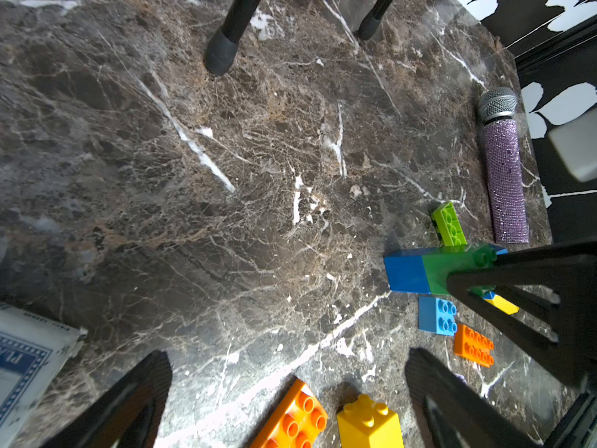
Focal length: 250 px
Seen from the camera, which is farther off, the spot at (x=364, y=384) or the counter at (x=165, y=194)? The spot at (x=364, y=384)
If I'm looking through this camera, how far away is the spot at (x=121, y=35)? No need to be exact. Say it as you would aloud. Fourteen centimetres
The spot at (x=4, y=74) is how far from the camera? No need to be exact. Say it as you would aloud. Eleven centimetres
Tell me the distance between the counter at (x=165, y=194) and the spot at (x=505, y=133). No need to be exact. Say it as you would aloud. Forty-nine centimetres
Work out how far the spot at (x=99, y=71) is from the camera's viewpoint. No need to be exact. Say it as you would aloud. Fourteen centimetres
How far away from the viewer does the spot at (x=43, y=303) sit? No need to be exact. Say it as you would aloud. Eleven centimetres
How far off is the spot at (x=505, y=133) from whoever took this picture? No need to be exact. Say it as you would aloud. Forty-one centimetres
